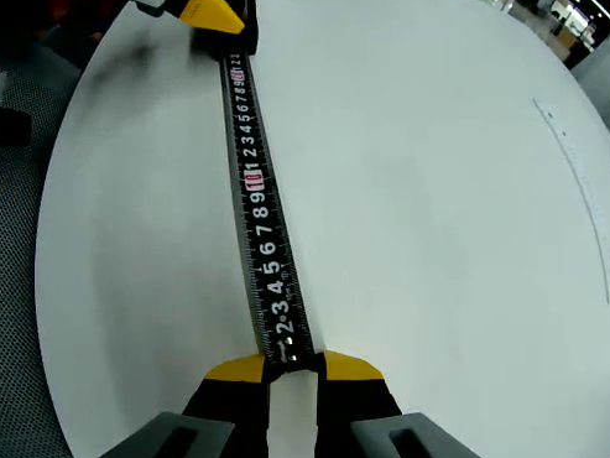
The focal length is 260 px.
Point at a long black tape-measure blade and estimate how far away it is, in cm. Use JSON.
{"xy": [270, 270], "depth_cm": 11.7}
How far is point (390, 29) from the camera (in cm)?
23.0
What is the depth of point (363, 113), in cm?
18.0
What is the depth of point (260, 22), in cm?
22.0
